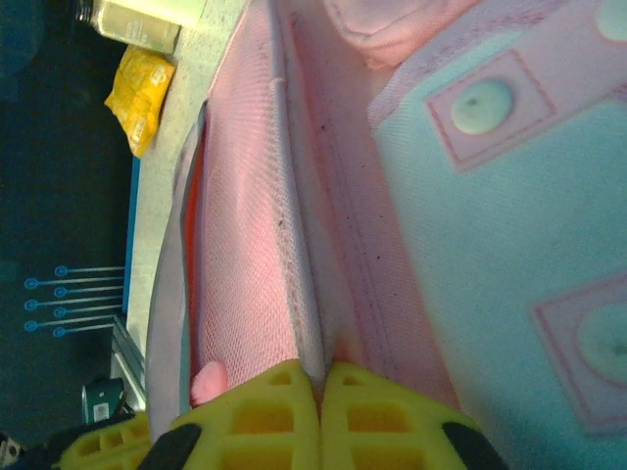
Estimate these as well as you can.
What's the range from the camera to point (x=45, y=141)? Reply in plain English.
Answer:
Its depth is about 0.557 metres.
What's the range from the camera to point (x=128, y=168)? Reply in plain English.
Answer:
Its depth is about 0.640 metres.
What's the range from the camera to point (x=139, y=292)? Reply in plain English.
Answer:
Its depth is about 0.592 metres.
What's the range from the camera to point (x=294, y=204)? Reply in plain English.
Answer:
Its depth is about 0.102 metres.
